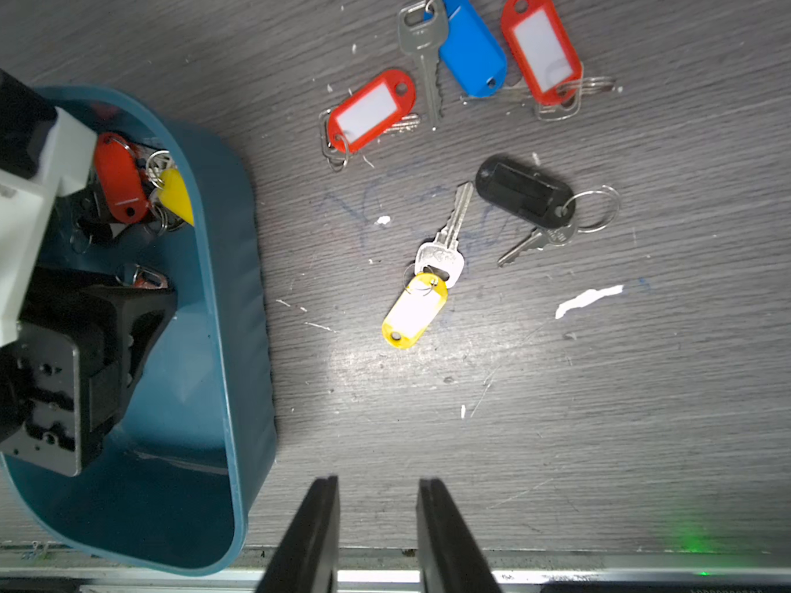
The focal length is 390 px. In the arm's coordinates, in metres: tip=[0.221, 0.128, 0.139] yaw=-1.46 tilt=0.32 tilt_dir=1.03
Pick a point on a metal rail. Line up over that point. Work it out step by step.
Metal rail: pixel (632, 574)
Where the gripper would land: (452, 306)
Offset right in the image: about 0.114 m
Offset up in the image: about -0.147 m
Image right, in the arm's axes = (cos(yaw), sin(yaw)) = (cos(-1.46), sin(-1.46)) = (0.111, -0.994)
Image up, in the arm's axes = (-sin(yaw), cos(yaw)) = (0.994, 0.111)
Move = offset right * image right + offset up * image up = 0.114 * (0.111, -0.994) + (-0.147) * (0.994, 0.111) = (-0.133, -0.130) m
Target = tip + move = (0.221, 0.128) + (-0.133, -0.130) = (0.088, -0.002) m
Length of the move = sqrt((-0.133)^2 + (-0.130)^2) = 0.186 m
Lined up to begin with (within 0.02 m)? 0.186 >= 0.02, so no
